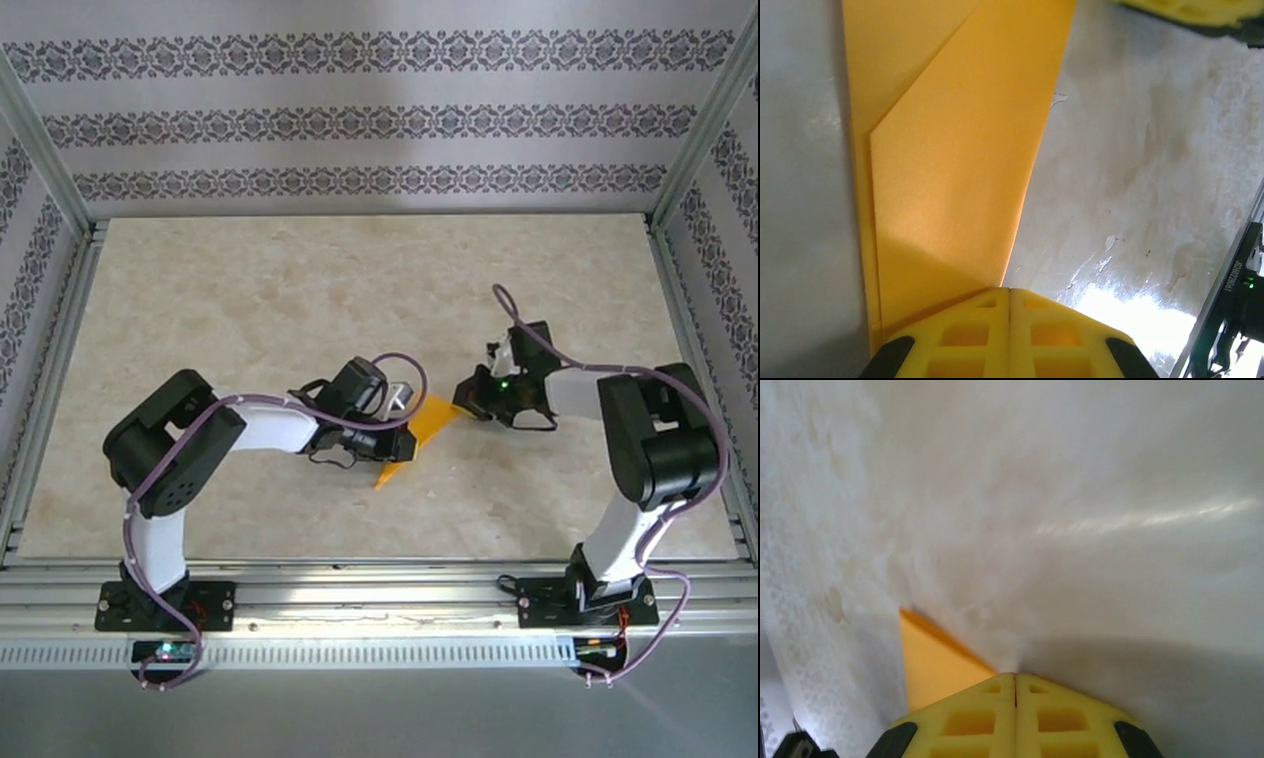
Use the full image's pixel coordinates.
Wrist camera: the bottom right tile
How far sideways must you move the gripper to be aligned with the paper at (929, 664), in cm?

3.5 to the left

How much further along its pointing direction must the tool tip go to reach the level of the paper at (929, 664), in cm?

3.0

